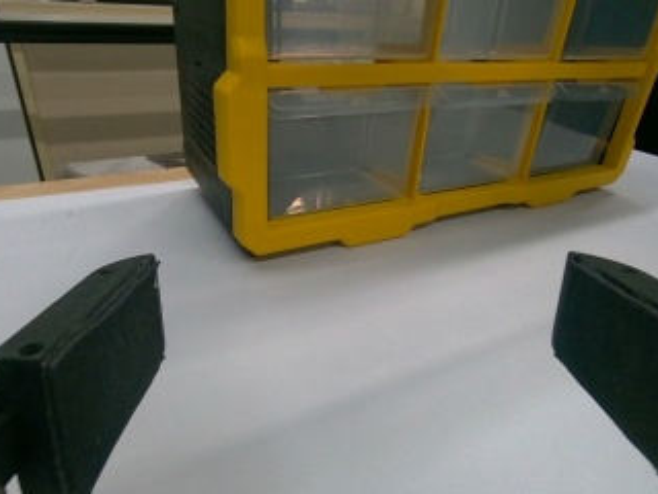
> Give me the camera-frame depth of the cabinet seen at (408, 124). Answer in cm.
Its depth is about 30.5 centimetres.
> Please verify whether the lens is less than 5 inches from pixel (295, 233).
No.
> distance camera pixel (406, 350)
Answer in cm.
Its depth is about 22.5 centimetres.
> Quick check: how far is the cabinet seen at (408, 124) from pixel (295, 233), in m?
Roughly 0.108 metres in a straight line.
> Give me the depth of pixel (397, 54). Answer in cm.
27.9 centimetres from the camera.
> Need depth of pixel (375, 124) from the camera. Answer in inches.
About 11.5 inches.
